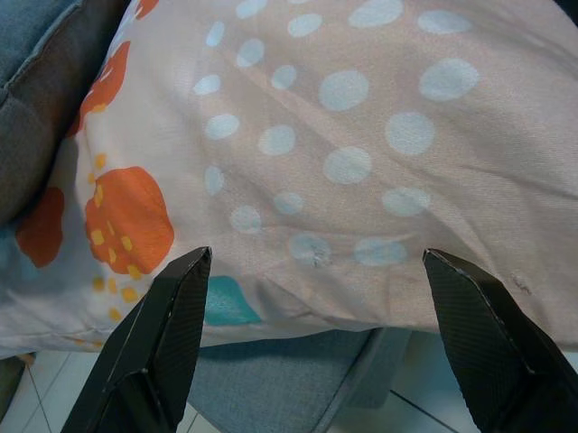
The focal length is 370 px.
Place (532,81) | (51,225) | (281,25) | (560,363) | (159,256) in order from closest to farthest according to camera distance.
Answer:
(560,363) → (532,81) → (281,25) → (159,256) → (51,225)

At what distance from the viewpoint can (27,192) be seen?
0.239m

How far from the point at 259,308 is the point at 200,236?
0.044 meters

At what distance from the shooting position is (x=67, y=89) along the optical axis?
0.850 feet

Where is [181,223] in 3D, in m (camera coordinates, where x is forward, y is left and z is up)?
(0.180, 0.052, -0.006)

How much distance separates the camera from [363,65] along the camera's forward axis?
0.414ft

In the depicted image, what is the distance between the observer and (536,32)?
113 mm

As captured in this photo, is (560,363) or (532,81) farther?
(532,81)

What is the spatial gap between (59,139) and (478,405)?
0.282 metres

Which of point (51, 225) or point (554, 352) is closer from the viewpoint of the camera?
point (554, 352)

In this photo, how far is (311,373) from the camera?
10.45 inches

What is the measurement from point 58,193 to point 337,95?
20.7 centimetres

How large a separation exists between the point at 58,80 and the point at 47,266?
12.7cm

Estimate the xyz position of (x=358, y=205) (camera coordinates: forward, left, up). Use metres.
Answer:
(0.129, -0.025, 0.002)

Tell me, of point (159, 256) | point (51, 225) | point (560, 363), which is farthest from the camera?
point (51, 225)

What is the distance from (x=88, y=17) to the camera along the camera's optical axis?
0.273 m

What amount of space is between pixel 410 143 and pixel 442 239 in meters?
0.033

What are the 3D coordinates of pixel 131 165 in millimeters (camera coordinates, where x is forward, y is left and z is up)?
(196, 84, 24)

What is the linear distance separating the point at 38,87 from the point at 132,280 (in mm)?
138

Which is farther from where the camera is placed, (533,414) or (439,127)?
(439,127)

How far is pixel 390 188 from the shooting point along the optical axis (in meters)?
0.123

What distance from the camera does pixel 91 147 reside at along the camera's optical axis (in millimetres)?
219

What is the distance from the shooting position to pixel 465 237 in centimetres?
11.5
